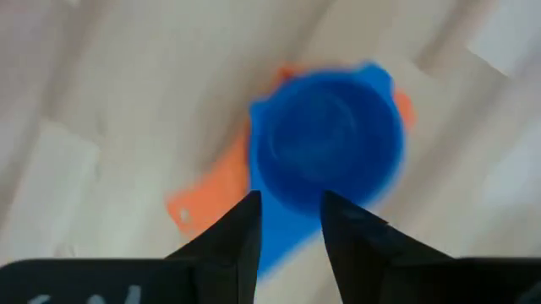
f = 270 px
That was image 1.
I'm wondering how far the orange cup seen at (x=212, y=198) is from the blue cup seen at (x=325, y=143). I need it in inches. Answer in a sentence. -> Between the blue cup seen at (x=325, y=143) and the orange cup seen at (x=212, y=198), the distance is 3.7 inches.
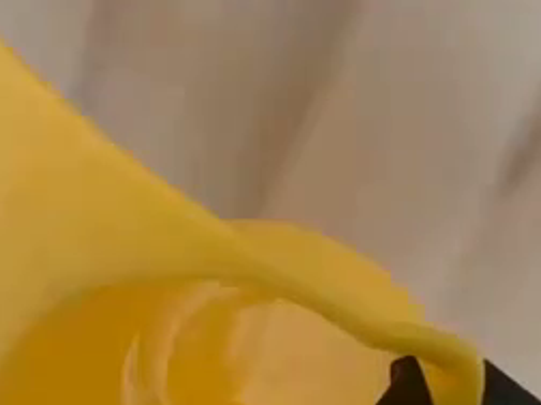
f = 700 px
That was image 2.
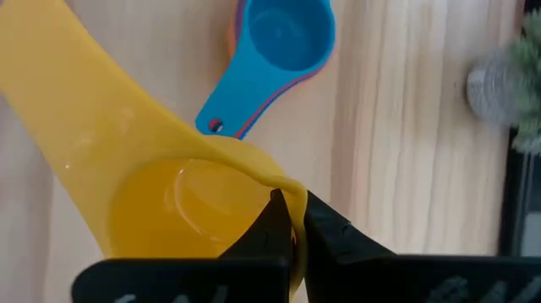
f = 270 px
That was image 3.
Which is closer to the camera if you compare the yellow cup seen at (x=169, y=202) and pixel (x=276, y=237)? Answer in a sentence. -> Between the yellow cup seen at (x=169, y=202) and pixel (x=276, y=237), the lens is nearest to pixel (x=276, y=237).
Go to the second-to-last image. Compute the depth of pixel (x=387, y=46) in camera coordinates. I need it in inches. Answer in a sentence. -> Pixel (x=387, y=46) appears at a camera distance of 5.7 inches.
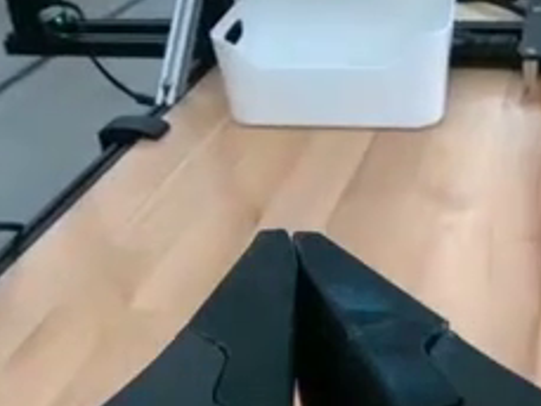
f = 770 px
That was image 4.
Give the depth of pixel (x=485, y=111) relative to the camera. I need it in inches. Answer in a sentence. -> The camera is separated from pixel (x=485, y=111) by 25.0 inches.
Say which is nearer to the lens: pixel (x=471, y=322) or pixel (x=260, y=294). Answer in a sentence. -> Comparing how far pixel (x=471, y=322) and pixel (x=260, y=294) are from the camera, the nearer is pixel (x=260, y=294).
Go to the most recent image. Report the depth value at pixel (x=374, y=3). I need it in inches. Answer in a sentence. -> Pixel (x=374, y=3) lies at roughly 25.9 inches from the camera.
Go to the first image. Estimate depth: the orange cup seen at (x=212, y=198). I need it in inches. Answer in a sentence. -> The camera is separated from the orange cup seen at (x=212, y=198) by 8.0 inches.
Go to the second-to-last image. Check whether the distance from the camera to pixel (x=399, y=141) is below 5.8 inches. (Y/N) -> N
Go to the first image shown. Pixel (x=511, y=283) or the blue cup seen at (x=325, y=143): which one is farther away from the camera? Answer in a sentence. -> Comparing pixel (x=511, y=283) with the blue cup seen at (x=325, y=143), the object at greater depth is the blue cup seen at (x=325, y=143).
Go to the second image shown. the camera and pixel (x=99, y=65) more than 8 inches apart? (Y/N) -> N
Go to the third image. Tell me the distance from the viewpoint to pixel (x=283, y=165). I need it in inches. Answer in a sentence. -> The distance from the camera to pixel (x=283, y=165) is 10.6 inches.
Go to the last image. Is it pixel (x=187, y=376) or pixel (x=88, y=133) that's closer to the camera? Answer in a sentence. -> Between pixel (x=187, y=376) and pixel (x=88, y=133), the one that comes first in depth is pixel (x=187, y=376).
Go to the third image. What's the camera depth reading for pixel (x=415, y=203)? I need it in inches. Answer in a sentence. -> Seen from the camera, pixel (x=415, y=203) lies at a depth of 12.9 inches.
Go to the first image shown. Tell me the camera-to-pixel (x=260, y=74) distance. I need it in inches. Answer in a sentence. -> The estimated depth of pixel (x=260, y=74) from the camera is 7.2 inches.
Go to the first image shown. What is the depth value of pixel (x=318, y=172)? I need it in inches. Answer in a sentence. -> From where the picture was taken, pixel (x=318, y=172) is about 6.6 inches away.
